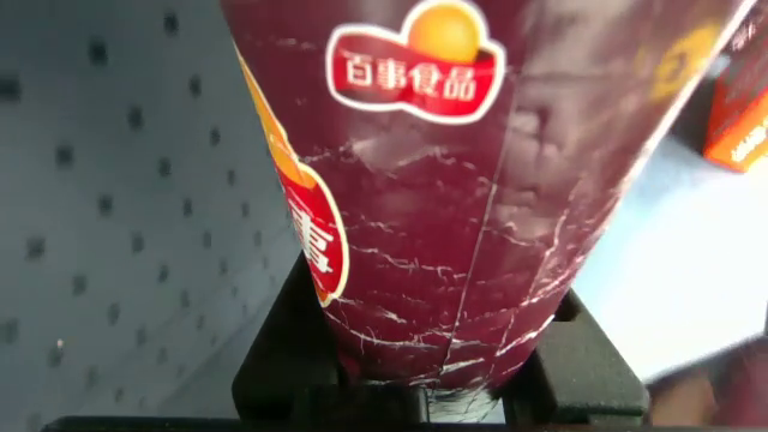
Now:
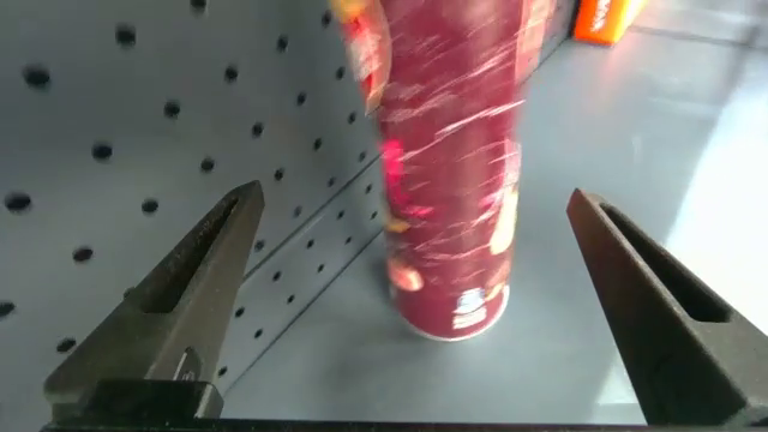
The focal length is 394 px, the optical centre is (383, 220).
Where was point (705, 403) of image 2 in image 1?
on the gripper
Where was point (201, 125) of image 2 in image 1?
[186, 186]
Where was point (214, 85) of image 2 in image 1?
[201, 154]
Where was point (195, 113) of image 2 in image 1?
[182, 177]
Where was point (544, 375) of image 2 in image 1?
hidden
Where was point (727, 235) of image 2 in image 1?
[608, 279]
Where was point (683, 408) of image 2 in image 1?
on the gripper
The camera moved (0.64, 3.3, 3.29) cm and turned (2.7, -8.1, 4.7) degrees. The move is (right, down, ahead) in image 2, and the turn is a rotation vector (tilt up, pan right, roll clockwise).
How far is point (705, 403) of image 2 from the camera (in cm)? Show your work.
Same point in image 1: it moves with the camera, so can't triangulate
Depth by eye ≈ 7.2 cm
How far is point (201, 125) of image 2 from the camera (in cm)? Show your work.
Same point in image 1: (186, 186)
Lens distortion: small
Corrected for the turn = (186, 186) rotated by (-2.7, 8.1, -4.7) degrees = (250, 219)
Parallax in y = 219 - 125 = 94 px
Pixels from centre = 219 - 220 = -1 px
Depth = (focal length × move down - pixels from centre × move ahead) / parallax = (394 × 3.3 - (-1) × 3.29) / 94 = (1300.2 - (-3.29)) / 94 = 1303.49 / 94 = 13.9 cm
